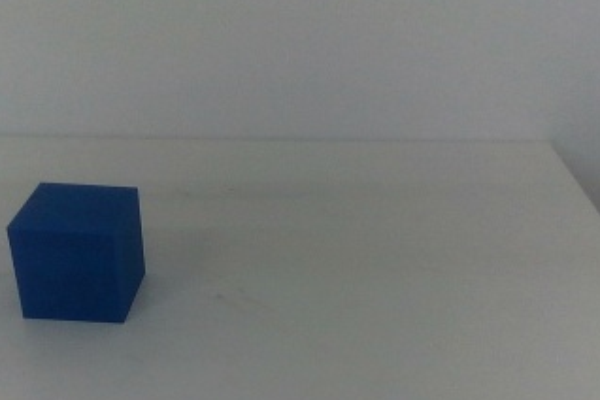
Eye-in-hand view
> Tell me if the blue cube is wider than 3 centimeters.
Yep.
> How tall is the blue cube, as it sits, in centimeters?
5.5
